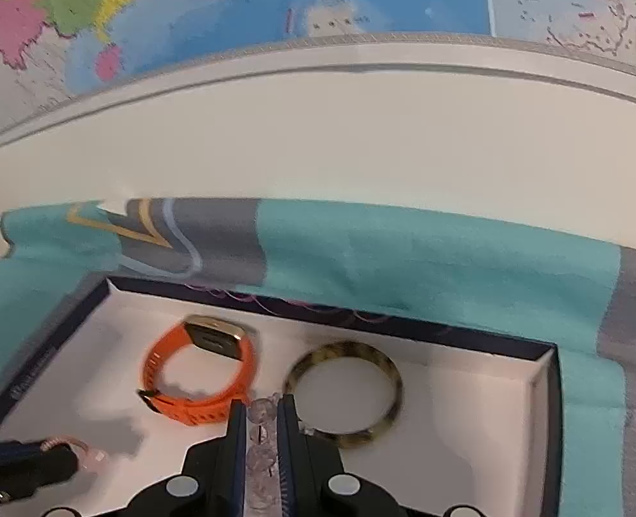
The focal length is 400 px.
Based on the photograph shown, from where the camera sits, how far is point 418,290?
0.258m

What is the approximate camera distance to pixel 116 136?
1.009 feet

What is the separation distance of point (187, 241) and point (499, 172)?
24.5cm

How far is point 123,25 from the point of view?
9.31 inches

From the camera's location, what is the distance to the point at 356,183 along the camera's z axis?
0.857 ft

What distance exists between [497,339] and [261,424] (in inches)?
4.73

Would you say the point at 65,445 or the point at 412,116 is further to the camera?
the point at 412,116

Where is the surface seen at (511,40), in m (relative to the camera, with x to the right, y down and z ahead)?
(0.108, -0.120, 0.172)

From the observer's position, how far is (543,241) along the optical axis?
0.218 m

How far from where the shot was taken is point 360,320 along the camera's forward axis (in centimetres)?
20.3

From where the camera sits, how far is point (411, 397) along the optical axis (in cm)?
18.6

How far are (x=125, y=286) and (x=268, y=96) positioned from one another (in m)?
0.169

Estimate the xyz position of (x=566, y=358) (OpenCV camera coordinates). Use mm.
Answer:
(145, 51, 190)

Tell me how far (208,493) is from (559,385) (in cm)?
15.4

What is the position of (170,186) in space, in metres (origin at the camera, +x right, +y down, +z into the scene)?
(-0.125, -0.065, 0.321)

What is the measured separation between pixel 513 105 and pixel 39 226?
1.611ft

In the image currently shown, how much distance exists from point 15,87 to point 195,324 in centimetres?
35.1

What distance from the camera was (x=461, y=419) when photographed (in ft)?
0.567

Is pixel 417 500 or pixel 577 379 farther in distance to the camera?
pixel 577 379

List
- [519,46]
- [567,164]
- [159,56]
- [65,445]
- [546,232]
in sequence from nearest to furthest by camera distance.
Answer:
1. [65,445]
2. [519,46]
3. [567,164]
4. [546,232]
5. [159,56]

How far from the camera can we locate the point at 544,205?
21.7cm

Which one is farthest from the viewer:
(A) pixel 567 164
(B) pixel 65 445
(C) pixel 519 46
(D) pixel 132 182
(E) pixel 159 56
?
(D) pixel 132 182

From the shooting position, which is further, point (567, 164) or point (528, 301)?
point (528, 301)
